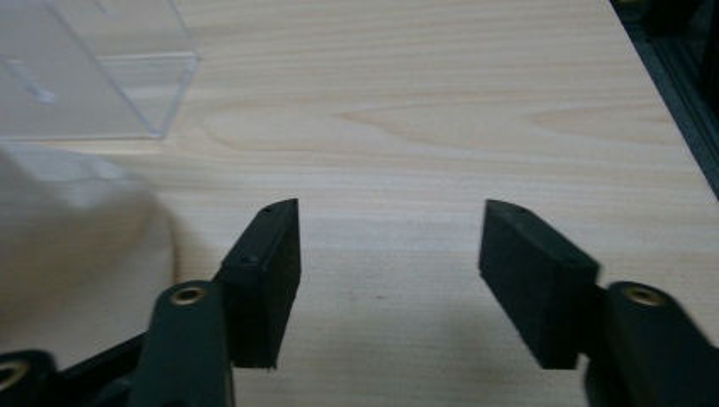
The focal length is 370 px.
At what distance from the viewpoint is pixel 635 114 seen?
161 millimetres

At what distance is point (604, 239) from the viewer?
132 mm

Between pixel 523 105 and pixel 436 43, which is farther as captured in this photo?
pixel 436 43

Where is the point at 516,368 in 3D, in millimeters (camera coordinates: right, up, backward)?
(49, -51, -114)

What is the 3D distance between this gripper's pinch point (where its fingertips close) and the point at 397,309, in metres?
0.03

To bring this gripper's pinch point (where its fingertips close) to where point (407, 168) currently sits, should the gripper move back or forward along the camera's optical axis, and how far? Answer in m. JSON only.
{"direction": "forward", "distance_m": 0.045}

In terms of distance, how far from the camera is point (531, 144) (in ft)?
0.52

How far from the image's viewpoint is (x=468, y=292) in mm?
127

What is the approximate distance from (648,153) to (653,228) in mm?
36

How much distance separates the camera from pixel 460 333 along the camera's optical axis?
0.12 m

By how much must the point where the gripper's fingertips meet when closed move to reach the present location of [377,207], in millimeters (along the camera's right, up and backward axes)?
(-1, 5, -36)

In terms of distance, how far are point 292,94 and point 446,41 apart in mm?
89

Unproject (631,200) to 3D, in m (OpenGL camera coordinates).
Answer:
(0.104, 0.001, -0.139)

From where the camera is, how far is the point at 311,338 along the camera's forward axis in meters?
0.12

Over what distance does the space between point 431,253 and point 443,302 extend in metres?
0.02

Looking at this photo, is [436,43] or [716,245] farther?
[436,43]

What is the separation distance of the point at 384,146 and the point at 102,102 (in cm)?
12.7

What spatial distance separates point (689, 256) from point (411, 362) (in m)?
0.10

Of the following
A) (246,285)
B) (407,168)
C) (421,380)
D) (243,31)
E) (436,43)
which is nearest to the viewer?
(246,285)

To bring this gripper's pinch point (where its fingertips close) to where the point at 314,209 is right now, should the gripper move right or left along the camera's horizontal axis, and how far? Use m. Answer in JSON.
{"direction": "left", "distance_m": 0.027}

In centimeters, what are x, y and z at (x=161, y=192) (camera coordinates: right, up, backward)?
(-8.8, 0.5, -16.4)

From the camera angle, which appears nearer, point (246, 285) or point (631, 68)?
point (246, 285)

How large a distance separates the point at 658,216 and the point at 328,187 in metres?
0.13

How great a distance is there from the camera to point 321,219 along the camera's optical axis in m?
0.15

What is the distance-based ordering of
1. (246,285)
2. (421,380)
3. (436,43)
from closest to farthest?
(246,285), (421,380), (436,43)

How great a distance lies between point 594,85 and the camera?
0.565 ft

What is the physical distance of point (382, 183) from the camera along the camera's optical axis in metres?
0.15
